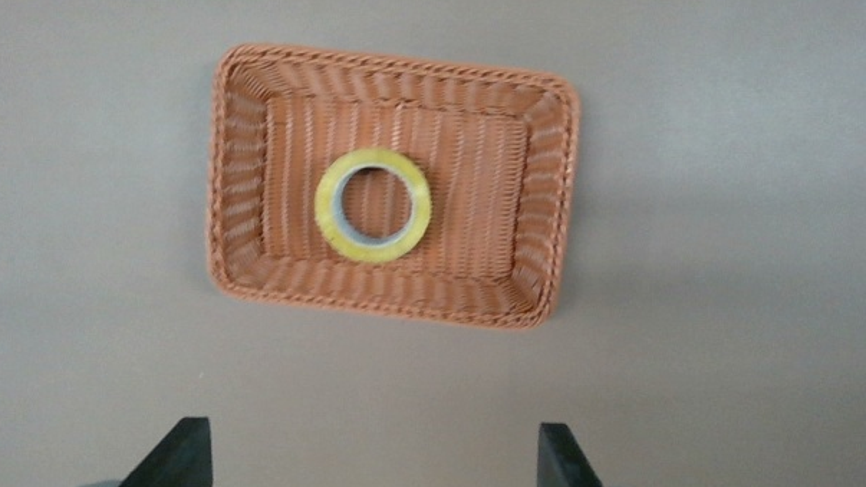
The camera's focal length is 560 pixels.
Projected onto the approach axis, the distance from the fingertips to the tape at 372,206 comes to 442 mm.
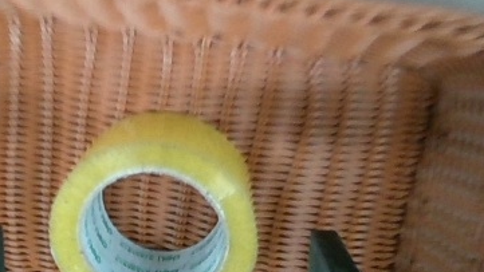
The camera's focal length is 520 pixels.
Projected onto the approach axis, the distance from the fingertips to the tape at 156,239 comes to 178 mm.
